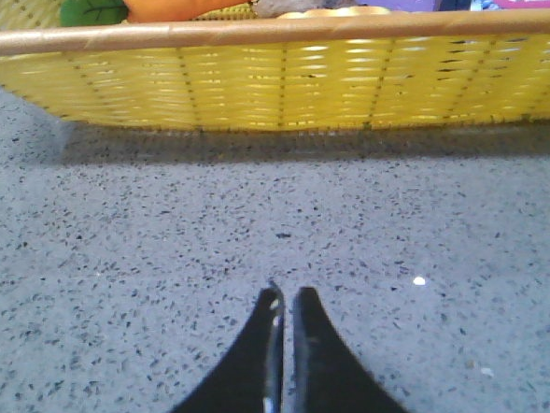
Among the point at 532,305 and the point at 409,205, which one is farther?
the point at 409,205

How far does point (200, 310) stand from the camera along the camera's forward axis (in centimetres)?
16.7

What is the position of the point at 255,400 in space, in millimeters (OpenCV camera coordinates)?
(-3, 29, 70)

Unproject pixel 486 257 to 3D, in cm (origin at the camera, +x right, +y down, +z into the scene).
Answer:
(8.5, 2.0, 18.4)

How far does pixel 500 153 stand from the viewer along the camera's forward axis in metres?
0.240

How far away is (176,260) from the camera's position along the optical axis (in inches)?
7.30

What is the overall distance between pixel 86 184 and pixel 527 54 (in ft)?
0.684

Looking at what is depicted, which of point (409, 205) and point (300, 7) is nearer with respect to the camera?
point (409, 205)

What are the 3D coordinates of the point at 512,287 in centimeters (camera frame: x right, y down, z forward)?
(8.9, 3.0, 17.3)

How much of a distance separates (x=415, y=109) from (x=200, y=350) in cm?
15.7

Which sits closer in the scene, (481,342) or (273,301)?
(273,301)

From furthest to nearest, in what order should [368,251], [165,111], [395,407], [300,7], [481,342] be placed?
[300,7] > [165,111] > [368,251] > [481,342] > [395,407]

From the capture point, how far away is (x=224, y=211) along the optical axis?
0.207 metres

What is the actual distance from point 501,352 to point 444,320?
0.020 meters

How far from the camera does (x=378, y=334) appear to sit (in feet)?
0.519

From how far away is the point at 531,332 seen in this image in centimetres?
15.8

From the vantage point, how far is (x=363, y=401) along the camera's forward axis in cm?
6.8

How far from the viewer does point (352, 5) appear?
1.099ft

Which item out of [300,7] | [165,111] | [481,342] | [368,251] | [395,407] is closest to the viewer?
[395,407]

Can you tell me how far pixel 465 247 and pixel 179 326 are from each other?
118mm

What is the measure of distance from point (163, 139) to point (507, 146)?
18.7cm

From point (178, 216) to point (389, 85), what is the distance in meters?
0.115

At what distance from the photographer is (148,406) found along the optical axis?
0.141m
